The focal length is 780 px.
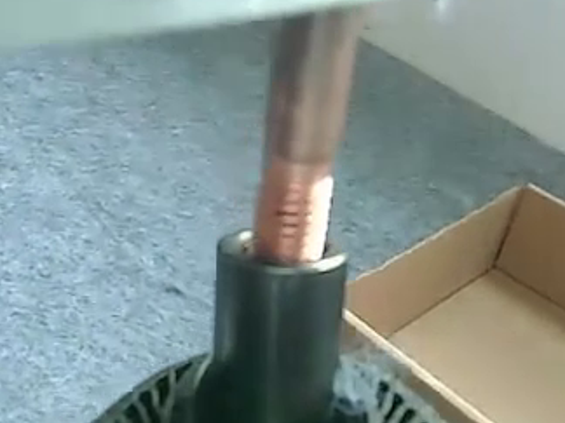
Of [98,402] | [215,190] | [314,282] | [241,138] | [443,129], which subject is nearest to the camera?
[314,282]

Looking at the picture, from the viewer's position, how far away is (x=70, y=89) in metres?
0.51

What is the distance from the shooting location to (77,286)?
0.36 metres

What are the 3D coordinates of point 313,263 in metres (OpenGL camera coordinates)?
(0.004, -0.007, -0.099)

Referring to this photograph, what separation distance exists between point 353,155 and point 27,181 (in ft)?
0.63

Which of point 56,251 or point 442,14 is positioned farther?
point 442,14

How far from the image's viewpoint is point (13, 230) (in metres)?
0.38

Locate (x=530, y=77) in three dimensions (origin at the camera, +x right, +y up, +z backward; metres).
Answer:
(0.171, 0.092, -0.536)

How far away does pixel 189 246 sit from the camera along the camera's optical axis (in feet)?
1.29

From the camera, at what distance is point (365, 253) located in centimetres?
40.7

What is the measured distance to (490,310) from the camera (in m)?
0.38

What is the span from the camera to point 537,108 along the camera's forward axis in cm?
53.8

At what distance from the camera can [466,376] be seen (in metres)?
0.34

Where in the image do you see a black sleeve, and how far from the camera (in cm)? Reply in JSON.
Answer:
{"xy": [274, 371], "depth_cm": 10.2}

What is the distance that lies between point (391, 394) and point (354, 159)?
1.262 feet

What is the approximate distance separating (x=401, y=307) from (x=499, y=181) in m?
0.18

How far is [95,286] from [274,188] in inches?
10.86
